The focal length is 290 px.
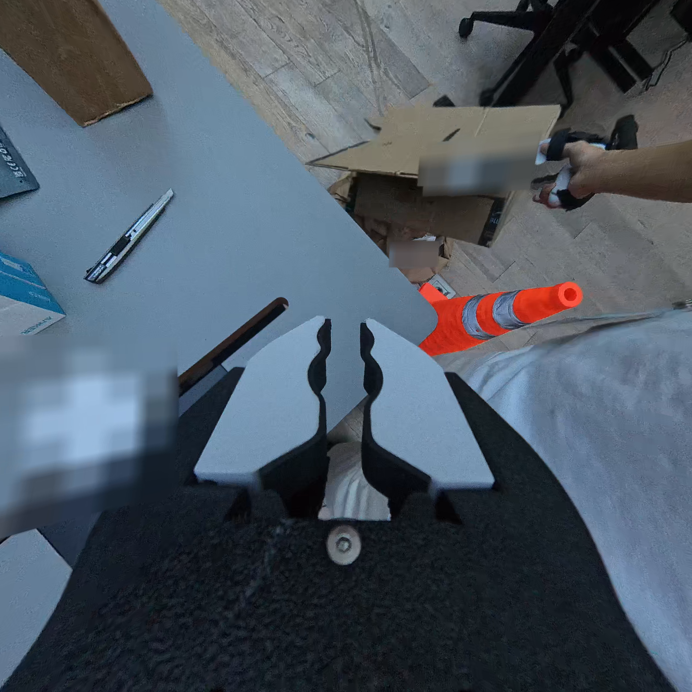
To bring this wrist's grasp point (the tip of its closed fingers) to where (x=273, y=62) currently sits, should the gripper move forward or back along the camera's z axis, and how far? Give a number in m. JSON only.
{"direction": "forward", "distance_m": 1.161}

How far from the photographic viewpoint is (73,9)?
291 mm

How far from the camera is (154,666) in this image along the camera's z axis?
37mm

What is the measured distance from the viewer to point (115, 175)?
0.381 m

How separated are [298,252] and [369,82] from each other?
4.856ft

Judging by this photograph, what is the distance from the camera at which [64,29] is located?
299 mm

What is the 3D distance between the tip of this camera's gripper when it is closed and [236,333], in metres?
0.276

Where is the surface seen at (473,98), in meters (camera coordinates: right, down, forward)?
(0.632, -1.229, 1.444)

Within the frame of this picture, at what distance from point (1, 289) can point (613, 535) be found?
1.696ft

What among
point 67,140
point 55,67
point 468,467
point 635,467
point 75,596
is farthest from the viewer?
point 67,140

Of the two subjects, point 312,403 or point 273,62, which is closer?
point 312,403

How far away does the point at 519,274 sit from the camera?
1.338 metres

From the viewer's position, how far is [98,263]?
13.87 inches

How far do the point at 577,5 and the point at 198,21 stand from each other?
4.779 ft

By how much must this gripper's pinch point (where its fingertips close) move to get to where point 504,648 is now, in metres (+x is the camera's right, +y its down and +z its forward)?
(0.022, 0.052, -0.104)

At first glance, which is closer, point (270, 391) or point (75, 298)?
point (270, 391)

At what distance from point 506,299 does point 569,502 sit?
0.669 m

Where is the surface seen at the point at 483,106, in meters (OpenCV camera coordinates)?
(0.673, -1.172, 1.418)

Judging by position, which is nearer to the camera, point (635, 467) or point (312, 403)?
point (312, 403)

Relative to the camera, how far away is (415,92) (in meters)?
1.399

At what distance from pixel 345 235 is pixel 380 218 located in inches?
20.44

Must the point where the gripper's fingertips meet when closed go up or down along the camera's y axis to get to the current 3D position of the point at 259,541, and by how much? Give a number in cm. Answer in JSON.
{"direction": "down", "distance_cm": 4.4}

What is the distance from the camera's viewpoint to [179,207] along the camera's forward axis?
388 mm

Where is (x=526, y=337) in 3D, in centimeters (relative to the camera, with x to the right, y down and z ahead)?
(80.2, -3.8, 129.3)

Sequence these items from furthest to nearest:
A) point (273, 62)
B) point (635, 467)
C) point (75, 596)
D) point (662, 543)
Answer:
point (273, 62)
point (635, 467)
point (662, 543)
point (75, 596)

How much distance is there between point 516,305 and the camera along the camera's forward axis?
1.986ft

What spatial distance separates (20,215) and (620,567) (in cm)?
64.6
